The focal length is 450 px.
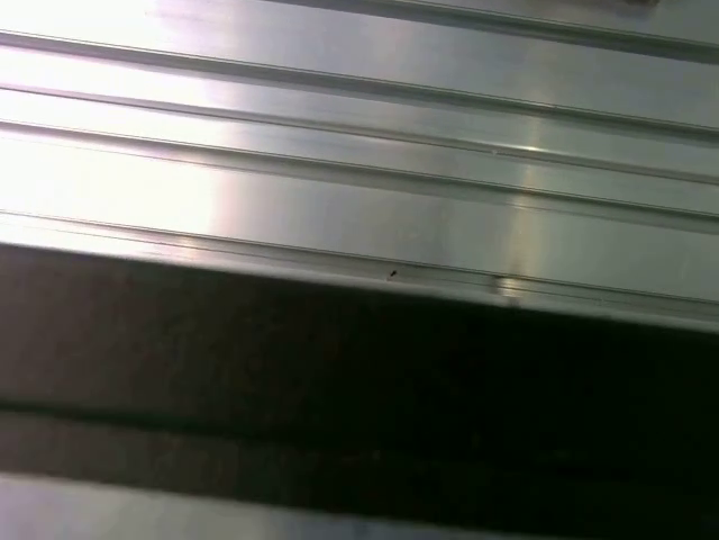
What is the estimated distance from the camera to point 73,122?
0.20 m

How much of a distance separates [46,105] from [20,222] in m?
0.06

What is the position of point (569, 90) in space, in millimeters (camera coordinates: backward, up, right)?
(-200, 84, 96)

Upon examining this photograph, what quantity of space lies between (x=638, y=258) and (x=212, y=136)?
8.09 inches

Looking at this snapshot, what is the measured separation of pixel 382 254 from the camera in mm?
208

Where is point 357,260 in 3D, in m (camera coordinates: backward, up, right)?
(-0.208, 0.007, 0.000)

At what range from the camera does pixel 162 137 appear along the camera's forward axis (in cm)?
19.9

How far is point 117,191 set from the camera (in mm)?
203

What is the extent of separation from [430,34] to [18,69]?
0.18 meters

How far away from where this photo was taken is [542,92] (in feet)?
0.66

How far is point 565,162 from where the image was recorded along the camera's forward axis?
0.21m

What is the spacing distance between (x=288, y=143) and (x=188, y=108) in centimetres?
4.8

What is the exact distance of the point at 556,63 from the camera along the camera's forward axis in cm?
20.1

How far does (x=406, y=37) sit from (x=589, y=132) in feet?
0.31

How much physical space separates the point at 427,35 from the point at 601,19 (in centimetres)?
8.3

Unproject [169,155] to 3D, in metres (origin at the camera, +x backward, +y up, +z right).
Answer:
(-0.202, 0.055, -0.086)

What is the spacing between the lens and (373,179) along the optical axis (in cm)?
20.9

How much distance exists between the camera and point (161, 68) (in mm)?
198
